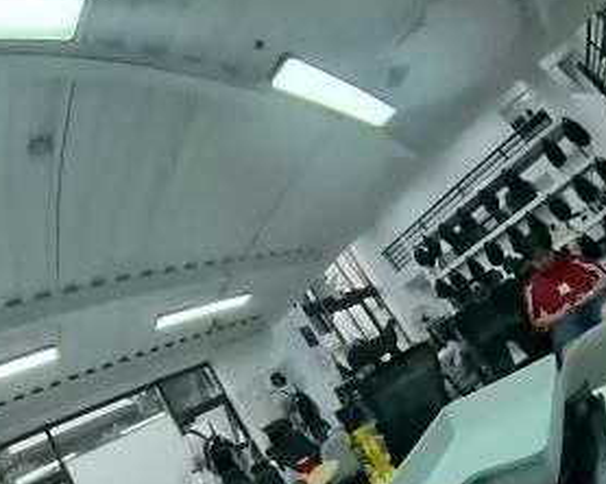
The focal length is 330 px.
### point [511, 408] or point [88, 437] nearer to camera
point [511, 408]

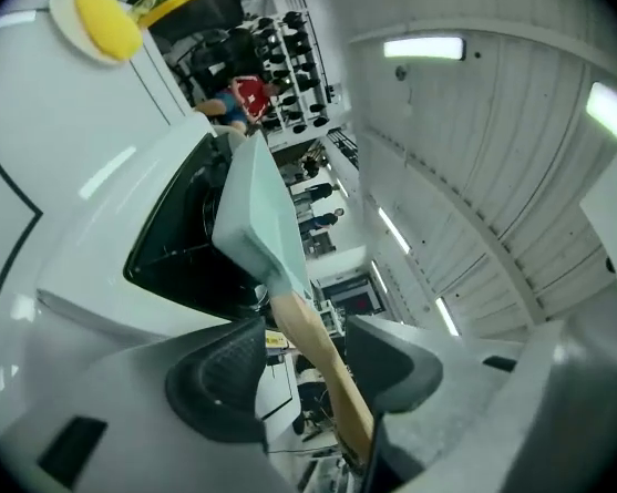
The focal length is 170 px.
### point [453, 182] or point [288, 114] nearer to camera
point [453, 182]

